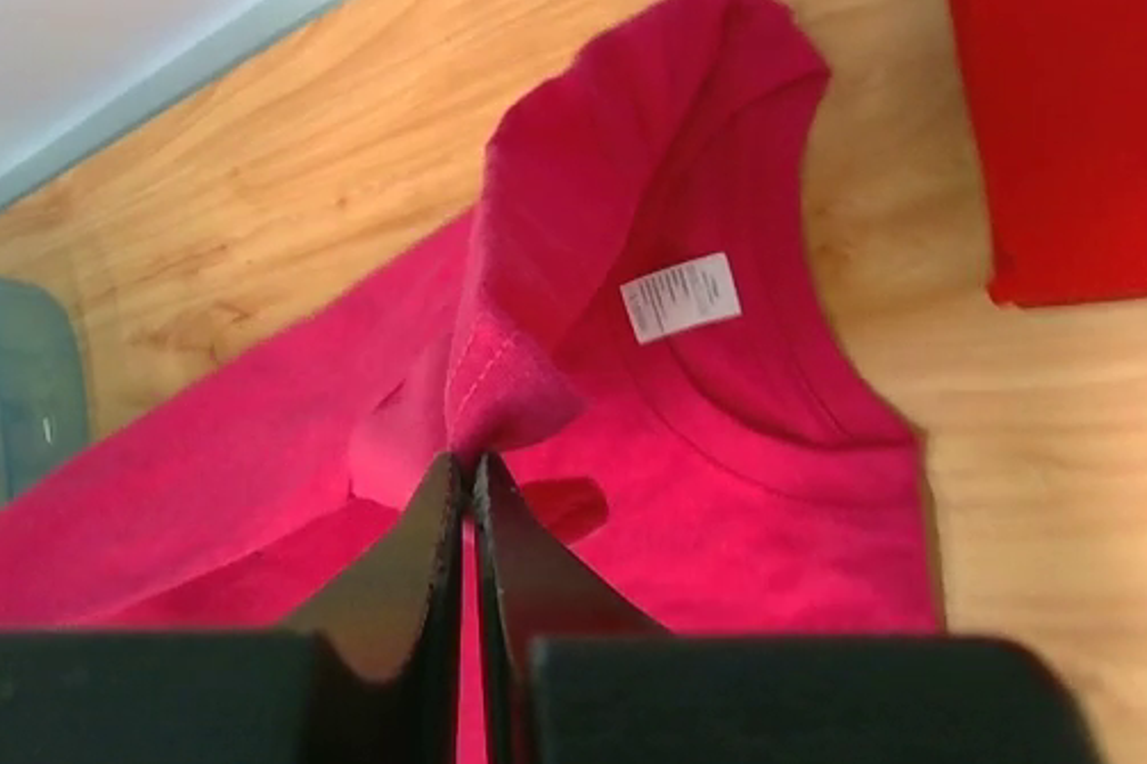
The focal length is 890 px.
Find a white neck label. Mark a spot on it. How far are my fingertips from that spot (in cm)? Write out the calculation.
Where the fingertips would meet: pixel (471, 477), depth ≈ 14.9 cm
White neck label: pixel (682, 297), depth ≈ 33.4 cm
Forward = object depth - fingertip depth = 33.4 - 14.9 = 18.5 cm
Right of the fingertips ≈ 7.8 cm
Down from the fingertips ≈ -4.2 cm
Total distance = √(forward² + right² + down²) = √(18.5² + 7.8² + (-4.2)²) = 20.5 cm
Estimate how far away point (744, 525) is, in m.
0.332
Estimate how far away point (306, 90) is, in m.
0.472
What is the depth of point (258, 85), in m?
0.495
